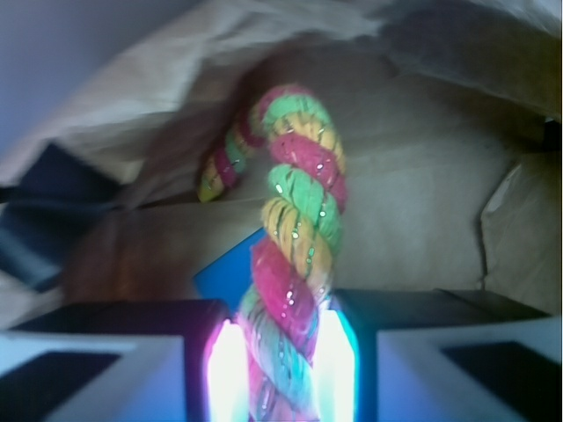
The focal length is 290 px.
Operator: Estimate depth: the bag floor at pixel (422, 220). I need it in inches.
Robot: I'd estimate 5.8 inches.
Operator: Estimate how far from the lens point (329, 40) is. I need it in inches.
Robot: The camera is 3.3 inches from point (329, 40).
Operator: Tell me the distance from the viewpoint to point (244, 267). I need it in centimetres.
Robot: Around 14.7 centimetres.
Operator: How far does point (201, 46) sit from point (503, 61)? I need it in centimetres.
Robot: Best guess: 9.8 centimetres.
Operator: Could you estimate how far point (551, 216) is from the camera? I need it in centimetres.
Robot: Approximately 13.2 centimetres.
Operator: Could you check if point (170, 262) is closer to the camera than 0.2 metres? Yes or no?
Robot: Yes
